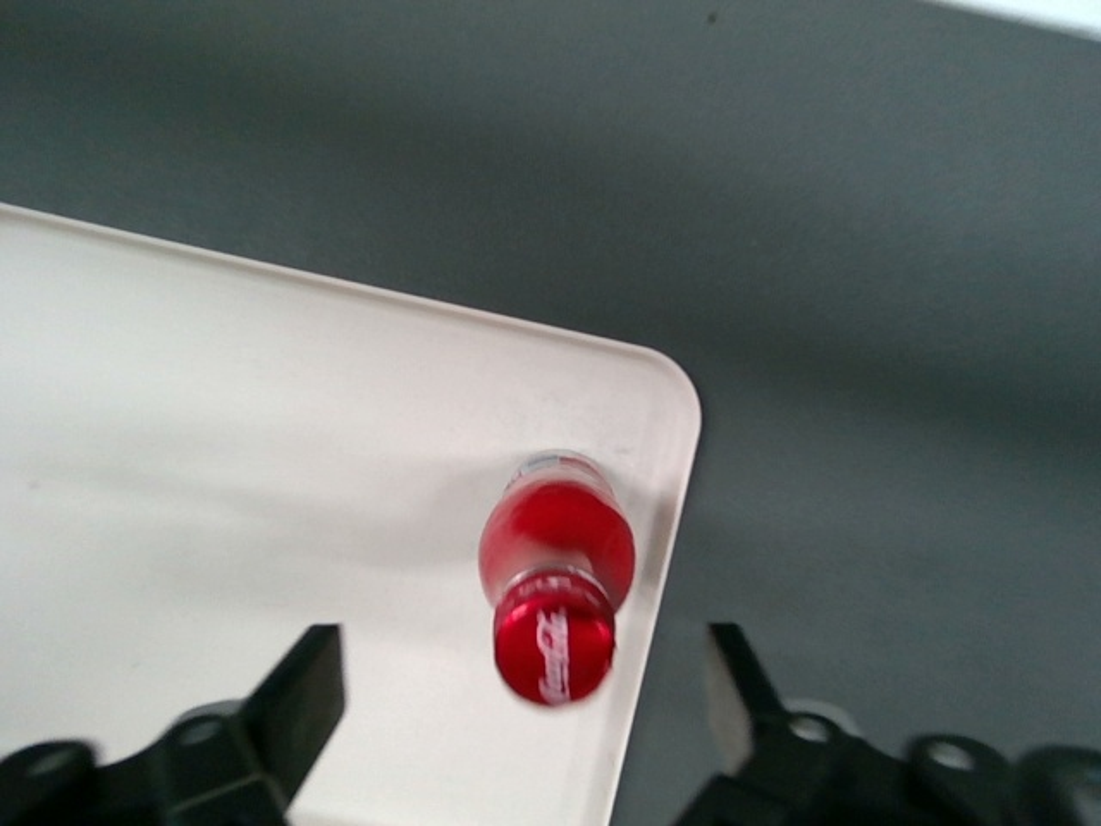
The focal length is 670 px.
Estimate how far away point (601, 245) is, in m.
0.319
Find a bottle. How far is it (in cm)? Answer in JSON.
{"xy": [556, 551], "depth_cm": 17.3}
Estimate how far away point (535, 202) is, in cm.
31.8
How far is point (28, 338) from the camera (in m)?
0.313
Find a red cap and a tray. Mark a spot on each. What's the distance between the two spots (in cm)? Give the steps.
Red cap: at (556, 618), depth ≈ 14.4 cm
Tray: at (253, 451), depth ≈ 31.7 cm
Difference in the image plane ≈ 14.8 cm
Depth difference = 31.7 - 14.4 = 17.3 cm
Total distance = √(difference in the image plane² + depth difference²) = √(14.8² + 17.3²) = 22.8 cm
